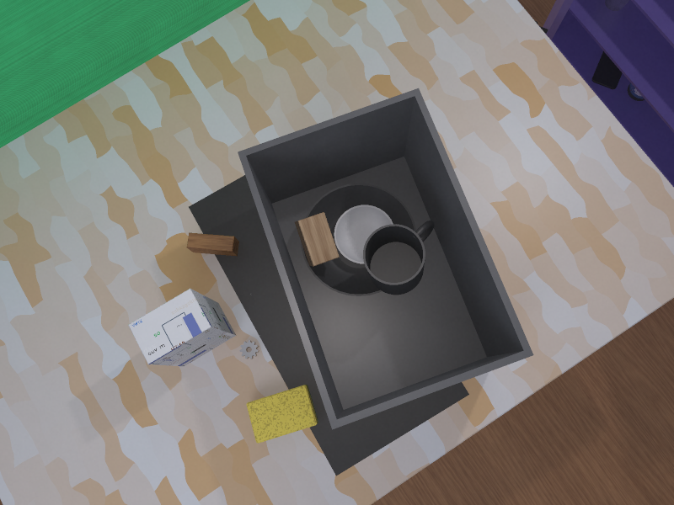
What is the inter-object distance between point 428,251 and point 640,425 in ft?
3.257

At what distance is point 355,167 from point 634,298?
0.497m

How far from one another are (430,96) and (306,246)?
370 millimetres

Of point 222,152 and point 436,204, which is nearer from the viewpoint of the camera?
point 436,204

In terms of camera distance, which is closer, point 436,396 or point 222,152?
point 436,396

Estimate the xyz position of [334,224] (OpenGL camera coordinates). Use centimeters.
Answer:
(-0.4, 4.7, -96.2)

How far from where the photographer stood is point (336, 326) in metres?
0.933

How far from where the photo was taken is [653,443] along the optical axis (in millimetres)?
1522

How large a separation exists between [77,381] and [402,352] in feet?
1.737

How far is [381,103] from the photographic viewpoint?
0.778m

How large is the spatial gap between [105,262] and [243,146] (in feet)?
1.010

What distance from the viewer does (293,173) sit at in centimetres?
89.1

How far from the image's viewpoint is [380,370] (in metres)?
0.915

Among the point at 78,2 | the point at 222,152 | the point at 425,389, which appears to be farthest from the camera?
the point at 222,152

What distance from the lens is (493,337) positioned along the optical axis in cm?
82.7

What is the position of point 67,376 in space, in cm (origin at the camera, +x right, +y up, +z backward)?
(-44.0, -20.3, -94.1)

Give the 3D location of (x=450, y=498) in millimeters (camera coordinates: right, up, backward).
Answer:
(299, -650, -1517)

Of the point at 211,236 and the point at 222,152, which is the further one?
the point at 222,152

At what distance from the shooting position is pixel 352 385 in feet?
2.993

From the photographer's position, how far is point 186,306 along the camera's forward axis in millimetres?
794

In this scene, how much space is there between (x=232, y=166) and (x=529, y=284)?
21.23 inches

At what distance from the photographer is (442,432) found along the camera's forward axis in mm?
894

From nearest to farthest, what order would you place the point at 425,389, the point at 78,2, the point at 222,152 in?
the point at 425,389, the point at 78,2, the point at 222,152
